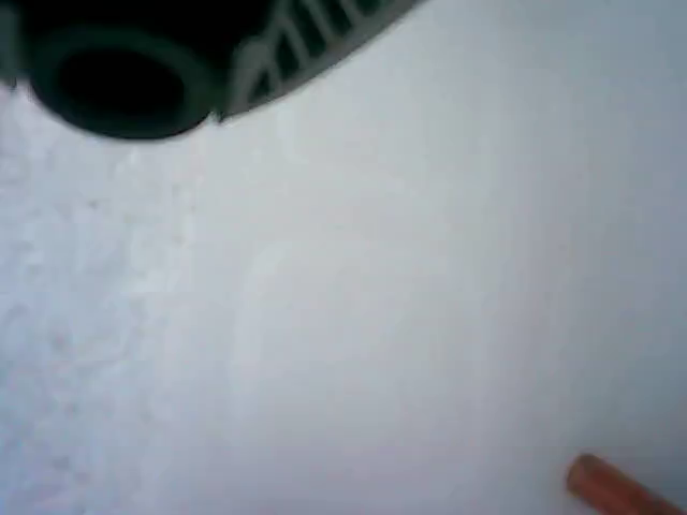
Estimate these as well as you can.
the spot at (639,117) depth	8.7 in
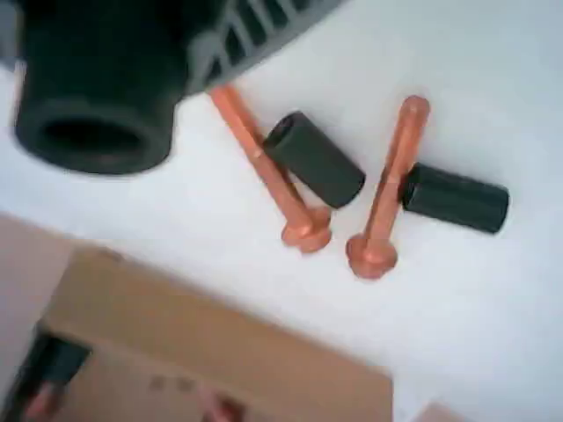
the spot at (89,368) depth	9.0 in
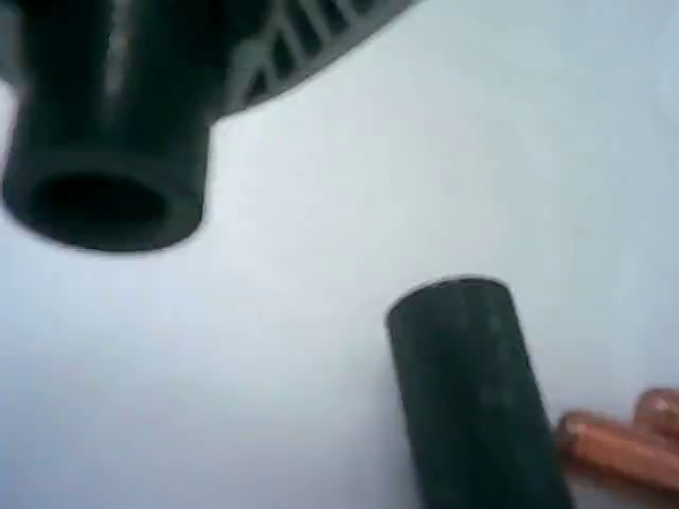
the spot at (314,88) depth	5.7 in
